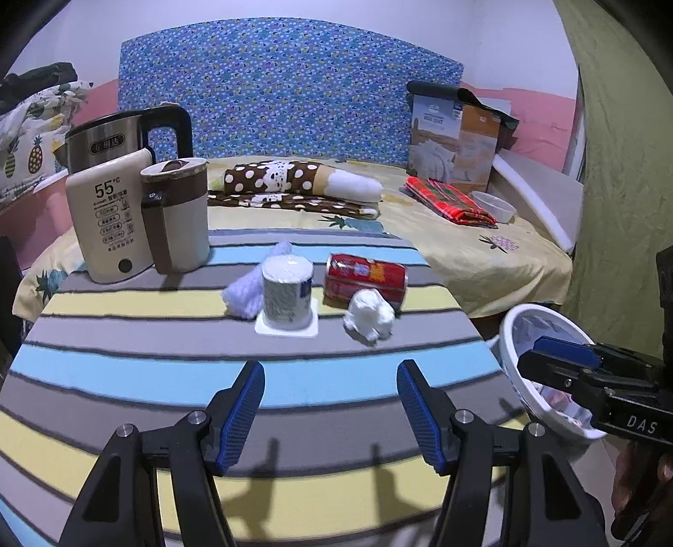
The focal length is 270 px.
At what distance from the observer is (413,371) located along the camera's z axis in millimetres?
102

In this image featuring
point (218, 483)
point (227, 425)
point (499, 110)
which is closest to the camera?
point (227, 425)

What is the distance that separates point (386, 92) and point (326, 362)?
4.848ft

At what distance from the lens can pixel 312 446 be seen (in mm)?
156

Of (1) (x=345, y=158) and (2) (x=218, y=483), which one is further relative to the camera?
(1) (x=345, y=158)

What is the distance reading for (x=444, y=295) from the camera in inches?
13.15

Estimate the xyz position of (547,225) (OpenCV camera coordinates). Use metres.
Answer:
(0.935, -0.237, 0.889)

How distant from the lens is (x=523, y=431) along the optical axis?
0.195 ft

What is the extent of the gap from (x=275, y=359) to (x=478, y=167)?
4.403 feet

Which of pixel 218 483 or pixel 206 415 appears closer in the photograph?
pixel 206 415

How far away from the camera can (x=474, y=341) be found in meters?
0.265

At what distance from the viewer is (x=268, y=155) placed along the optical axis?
125.3 centimetres

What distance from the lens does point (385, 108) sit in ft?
4.087

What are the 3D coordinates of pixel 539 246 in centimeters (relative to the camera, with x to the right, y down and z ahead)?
(80.1, -12.5, 81.6)

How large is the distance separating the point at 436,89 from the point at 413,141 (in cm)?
37.4

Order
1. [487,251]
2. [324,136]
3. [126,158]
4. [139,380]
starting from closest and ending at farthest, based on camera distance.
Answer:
1. [139,380]
2. [126,158]
3. [487,251]
4. [324,136]

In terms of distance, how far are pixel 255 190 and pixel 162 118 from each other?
43.8 centimetres

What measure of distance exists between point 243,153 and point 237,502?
1.403 m

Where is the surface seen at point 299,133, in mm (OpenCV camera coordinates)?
(-188, -729, 1234)

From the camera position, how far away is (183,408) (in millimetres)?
158

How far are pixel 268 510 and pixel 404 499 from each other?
90mm

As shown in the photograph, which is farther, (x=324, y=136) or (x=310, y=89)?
(x=324, y=136)

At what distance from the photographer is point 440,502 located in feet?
0.397
